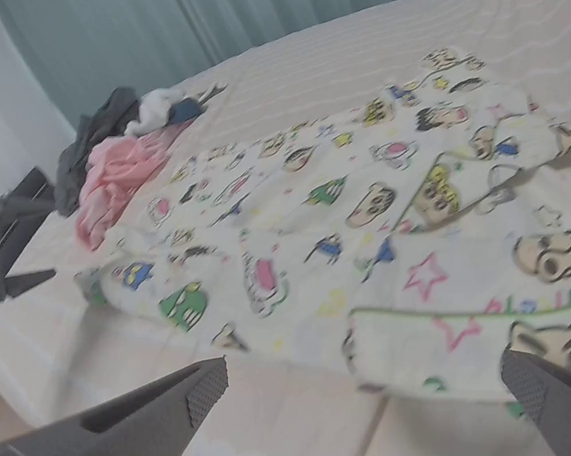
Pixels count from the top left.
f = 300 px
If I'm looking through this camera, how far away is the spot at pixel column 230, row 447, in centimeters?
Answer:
17.9 centimeters.
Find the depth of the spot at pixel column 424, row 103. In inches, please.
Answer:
12.2 inches.
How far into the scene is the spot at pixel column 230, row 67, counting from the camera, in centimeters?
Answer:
112.6 centimeters.
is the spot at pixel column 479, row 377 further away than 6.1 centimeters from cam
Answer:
Yes.
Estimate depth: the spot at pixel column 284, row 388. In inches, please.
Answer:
7.4 inches.
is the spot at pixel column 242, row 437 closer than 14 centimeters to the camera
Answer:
No.
